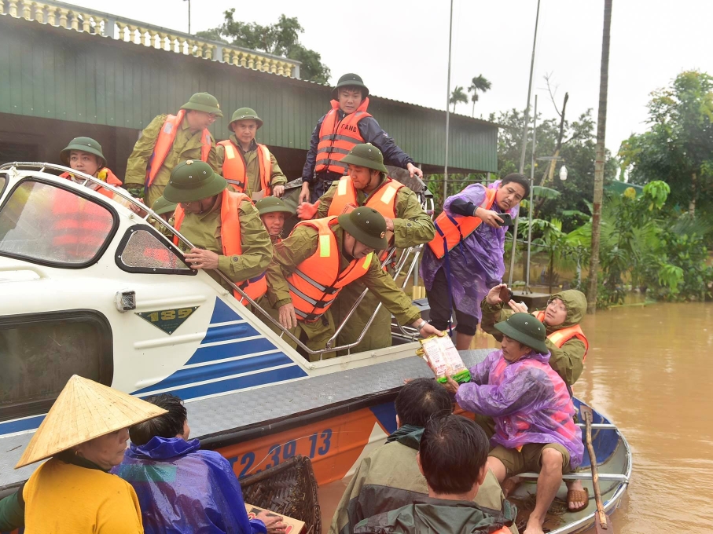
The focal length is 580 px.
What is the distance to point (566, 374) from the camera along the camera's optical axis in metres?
4.01

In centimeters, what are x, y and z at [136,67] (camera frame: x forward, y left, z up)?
(864, 328, 298)

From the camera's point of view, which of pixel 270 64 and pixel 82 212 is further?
pixel 270 64

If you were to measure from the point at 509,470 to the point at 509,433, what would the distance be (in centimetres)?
23

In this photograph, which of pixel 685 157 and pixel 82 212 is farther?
pixel 685 157

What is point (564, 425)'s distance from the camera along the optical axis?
12.1 ft

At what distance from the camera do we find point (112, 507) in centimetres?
168

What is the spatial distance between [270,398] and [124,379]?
2.80 feet

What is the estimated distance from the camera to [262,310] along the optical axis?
145 inches

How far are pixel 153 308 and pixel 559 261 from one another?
13.1 m

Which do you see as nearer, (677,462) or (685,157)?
(677,462)

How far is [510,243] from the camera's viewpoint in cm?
1556

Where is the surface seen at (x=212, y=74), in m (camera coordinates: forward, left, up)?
(9.40, 2.34, 3.12)

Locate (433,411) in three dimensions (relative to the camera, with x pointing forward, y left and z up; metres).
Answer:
(2.50, -0.33, -0.63)

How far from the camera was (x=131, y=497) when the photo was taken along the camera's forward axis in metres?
1.76

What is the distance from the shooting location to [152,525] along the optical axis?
6.60 feet

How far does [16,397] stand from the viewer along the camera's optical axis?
2784 millimetres

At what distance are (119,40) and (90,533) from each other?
811 centimetres

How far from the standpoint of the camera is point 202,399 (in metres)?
3.37

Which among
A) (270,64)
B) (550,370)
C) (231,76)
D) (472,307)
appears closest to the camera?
(550,370)

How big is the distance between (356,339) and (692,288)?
1420 centimetres

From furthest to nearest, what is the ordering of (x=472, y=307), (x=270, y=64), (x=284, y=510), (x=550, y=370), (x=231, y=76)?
(x=270, y=64) > (x=231, y=76) > (x=472, y=307) > (x=550, y=370) > (x=284, y=510)

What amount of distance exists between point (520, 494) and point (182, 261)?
2721 millimetres
